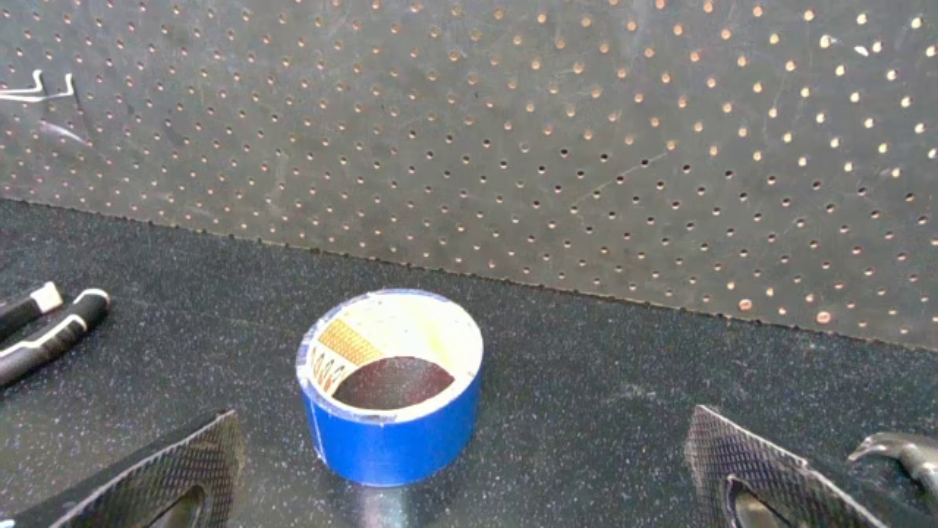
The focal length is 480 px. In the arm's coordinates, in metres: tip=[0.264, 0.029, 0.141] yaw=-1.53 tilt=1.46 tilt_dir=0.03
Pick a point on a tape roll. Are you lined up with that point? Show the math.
Tape roll: pixel (392, 385)
Where the gripper would land if it went straight down: below the picture
Offset right in the picture: about -0.037 m
Offset up in the picture: about 0.123 m
Picture right, in the arm's axes = (cos(yaw), sin(yaw)) = (cos(-1.53), sin(-1.53)) = (0.041, -0.999)
Picture up, in the arm's axes = (-sin(yaw), cos(yaw)) = (0.999, 0.041)
Move = offset right * picture right + offset up * picture up = -0.037 * (0.041, -0.999) + 0.123 * (0.999, 0.041) = (0.121, 0.042) m
Goal = tip + move = (0.264, 0.029) + (0.121, 0.042) = (0.385, 0.071) m
Length of the move = sqrt(0.121^2 + 0.042^2) = 0.128 m
Lined up (within 0.02 m)? 0.128 >= 0.02, so no
